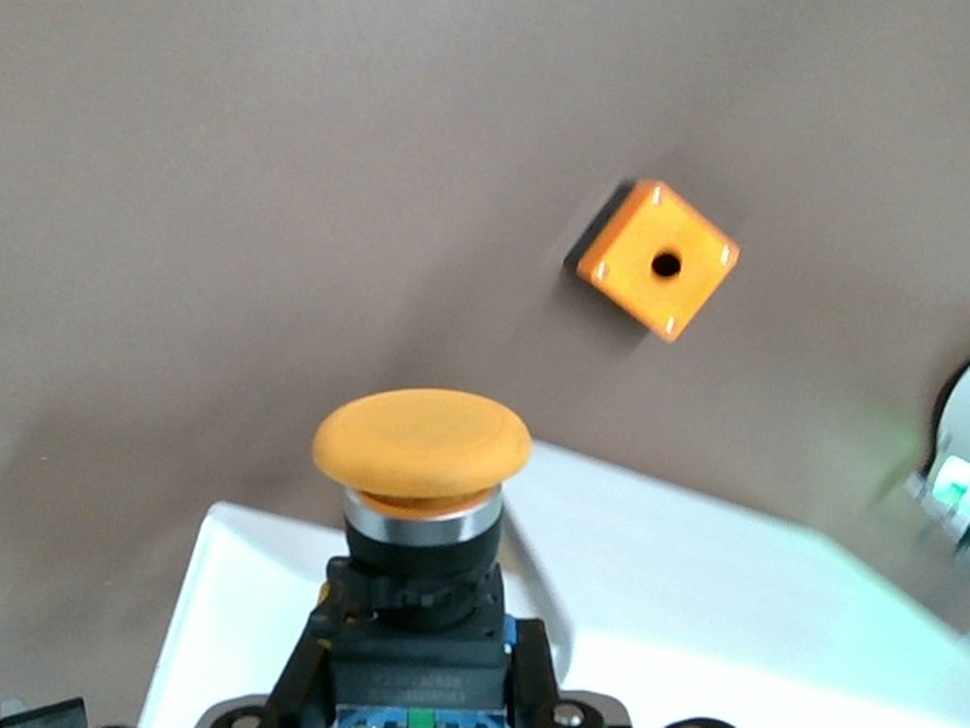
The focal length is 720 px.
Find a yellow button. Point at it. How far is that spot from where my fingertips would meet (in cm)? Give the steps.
Where the fingertips would meet: at (423, 657), depth ~ 16.4 cm
Yellow button: at (401, 447), depth ~ 13.1 cm
Forward = object depth - fingertip depth = 13.1 - 16.4 = -3.3 cm
Right of the fingertips ~ -0.2 cm
Down from the fingertips ~ -5.0 cm
Distance = sqrt(forward**2 + right**2 + down**2) = sqrt((-3.3)**2 + (-0.2)**2 + (-5.0)**2) = 6.0 cm
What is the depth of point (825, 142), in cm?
53.0
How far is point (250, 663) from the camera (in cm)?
32.4
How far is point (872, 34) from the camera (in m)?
0.508
